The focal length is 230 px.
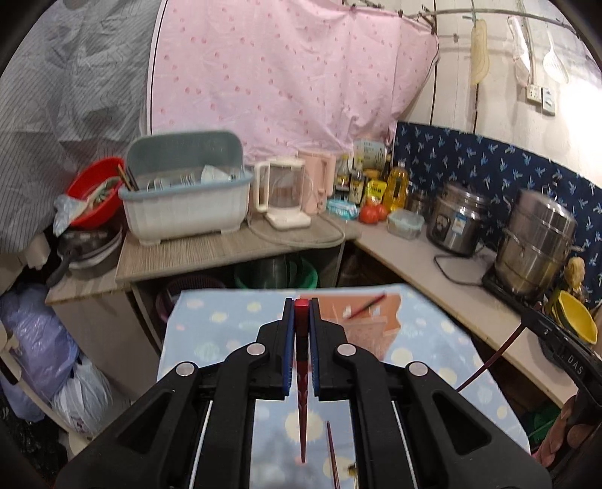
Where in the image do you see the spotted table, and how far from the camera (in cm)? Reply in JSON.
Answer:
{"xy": [211, 331], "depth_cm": 44.5}

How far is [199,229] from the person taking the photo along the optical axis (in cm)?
65.7

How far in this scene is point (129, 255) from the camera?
53.7 cm

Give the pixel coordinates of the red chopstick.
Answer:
(302, 376)

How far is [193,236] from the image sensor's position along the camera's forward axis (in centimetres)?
67.3

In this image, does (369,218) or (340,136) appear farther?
(340,136)

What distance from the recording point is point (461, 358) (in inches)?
15.99

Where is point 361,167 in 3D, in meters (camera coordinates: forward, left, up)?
(1.196, -0.329, 0.423)

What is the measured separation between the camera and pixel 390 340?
0.38 metres

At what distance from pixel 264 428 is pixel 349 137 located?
1.27 meters

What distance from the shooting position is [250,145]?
2.814ft

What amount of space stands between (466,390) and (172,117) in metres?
1.16

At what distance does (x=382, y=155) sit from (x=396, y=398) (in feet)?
4.63

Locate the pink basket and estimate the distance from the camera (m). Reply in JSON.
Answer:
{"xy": [365, 323], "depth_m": 0.332}

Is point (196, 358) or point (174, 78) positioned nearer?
point (196, 358)

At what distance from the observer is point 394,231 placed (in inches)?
35.76

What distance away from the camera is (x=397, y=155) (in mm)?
1268

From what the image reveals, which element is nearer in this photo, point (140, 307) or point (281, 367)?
point (281, 367)

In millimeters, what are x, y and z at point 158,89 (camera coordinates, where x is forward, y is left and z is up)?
(557, 500, 542)

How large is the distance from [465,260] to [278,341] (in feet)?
3.23
